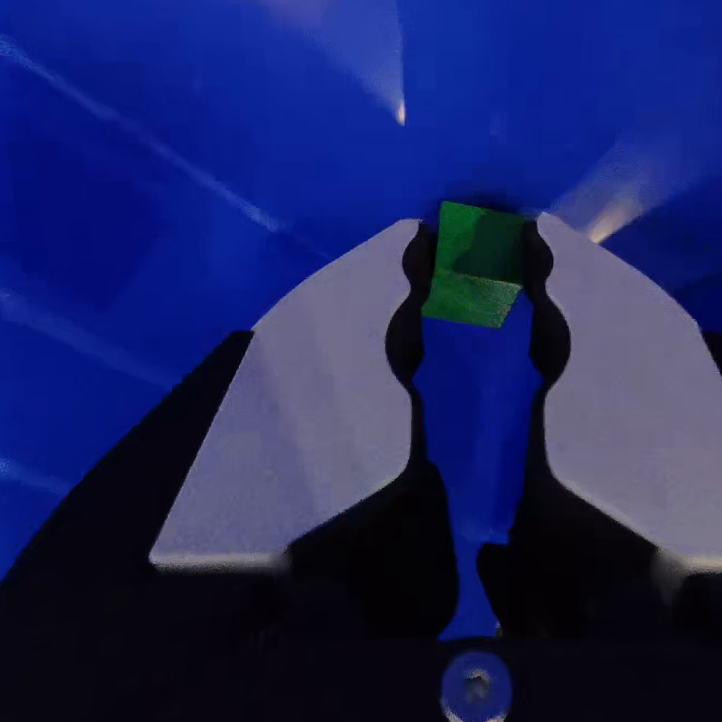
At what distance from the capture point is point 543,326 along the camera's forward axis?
0.324ft

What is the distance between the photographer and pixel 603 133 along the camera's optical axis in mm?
112

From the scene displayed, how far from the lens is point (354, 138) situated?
0.436 ft

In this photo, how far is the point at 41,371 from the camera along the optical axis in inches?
5.17

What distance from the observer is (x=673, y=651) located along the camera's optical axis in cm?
5.1

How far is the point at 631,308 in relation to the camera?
0.297 feet

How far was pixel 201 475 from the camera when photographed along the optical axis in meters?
0.08

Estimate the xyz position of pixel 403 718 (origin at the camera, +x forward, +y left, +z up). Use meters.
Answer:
(0.052, -0.004, -0.027)

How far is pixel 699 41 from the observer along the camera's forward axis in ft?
0.30

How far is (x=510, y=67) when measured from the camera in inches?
4.22
